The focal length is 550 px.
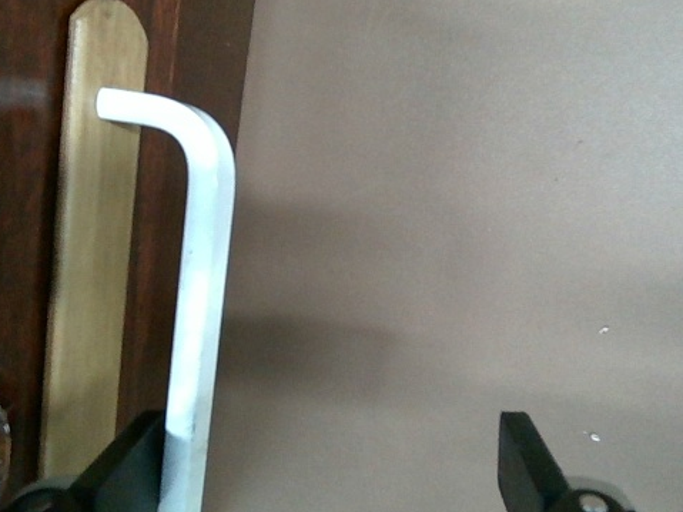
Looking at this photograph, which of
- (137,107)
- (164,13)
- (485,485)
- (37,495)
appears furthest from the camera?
(485,485)

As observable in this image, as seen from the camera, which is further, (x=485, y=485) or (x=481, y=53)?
(x=485, y=485)

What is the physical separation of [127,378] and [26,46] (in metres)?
0.10

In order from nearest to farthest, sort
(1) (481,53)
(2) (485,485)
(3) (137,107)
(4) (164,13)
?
(3) (137,107), (4) (164,13), (1) (481,53), (2) (485,485)

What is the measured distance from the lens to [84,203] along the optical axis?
0.15 meters

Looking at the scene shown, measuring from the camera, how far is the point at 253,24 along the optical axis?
27.6 centimetres

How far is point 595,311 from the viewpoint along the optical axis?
0.859 ft

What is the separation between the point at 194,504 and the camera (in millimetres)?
152

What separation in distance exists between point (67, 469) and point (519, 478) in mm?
118

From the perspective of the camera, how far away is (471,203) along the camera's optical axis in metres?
0.27

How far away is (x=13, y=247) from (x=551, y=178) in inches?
8.63

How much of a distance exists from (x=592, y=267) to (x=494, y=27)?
0.406 feet

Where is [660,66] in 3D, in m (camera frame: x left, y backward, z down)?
(-0.147, -0.241, -0.087)

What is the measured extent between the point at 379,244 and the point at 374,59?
3.61 inches

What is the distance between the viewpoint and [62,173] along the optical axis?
0.15 meters

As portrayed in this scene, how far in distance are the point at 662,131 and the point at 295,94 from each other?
176mm

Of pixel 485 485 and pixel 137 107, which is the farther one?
pixel 485 485

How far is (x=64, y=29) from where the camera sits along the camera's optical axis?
0.460ft

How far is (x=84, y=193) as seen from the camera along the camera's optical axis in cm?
15.0

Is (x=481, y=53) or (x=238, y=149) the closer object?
(x=481, y=53)

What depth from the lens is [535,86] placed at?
253 millimetres

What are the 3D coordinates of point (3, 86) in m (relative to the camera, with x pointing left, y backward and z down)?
(0.076, -0.126, -0.038)

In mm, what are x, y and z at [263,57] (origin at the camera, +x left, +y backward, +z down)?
(40, -278, -101)
